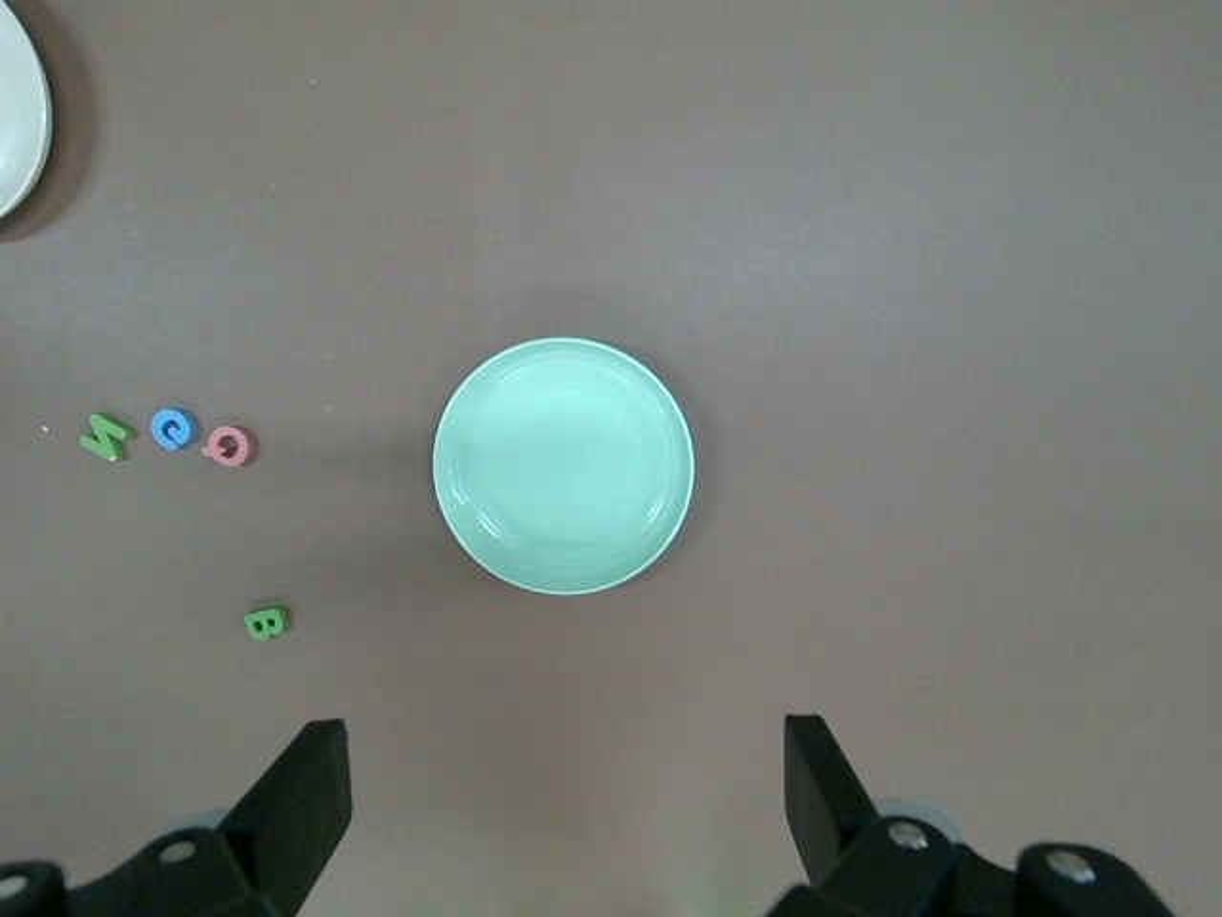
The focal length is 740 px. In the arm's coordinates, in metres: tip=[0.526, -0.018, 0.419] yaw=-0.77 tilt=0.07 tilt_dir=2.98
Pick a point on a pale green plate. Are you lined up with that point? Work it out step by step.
Pale green plate: at (562, 449)
Going straight down, the gripper lands at: (627, 454)
Offset right in the picture: about -0.051 m
Offset up in the picture: about 0.004 m
Picture right, in the arm's axes = (cos(yaw), sin(yaw)) = (cos(-0.77), sin(-0.77)) = (0.718, -0.696)
Picture up, in the arm's axes = (-sin(yaw), cos(yaw)) = (0.696, 0.718)
Move = offset right * picture right + offset up * picture up = -0.051 * (0.718, -0.696) + 0.004 * (0.696, 0.718) = (-0.034, 0.038) m
New position = tip + move = (0.526, -0.018) + (-0.034, 0.038) = (0.492, 0.020) m
Distance to move = sqrt((-0.034)^2 + 0.038^2) = 0.051 m
Lined up (within 0.02 m)? 0.051 >= 0.02, so no
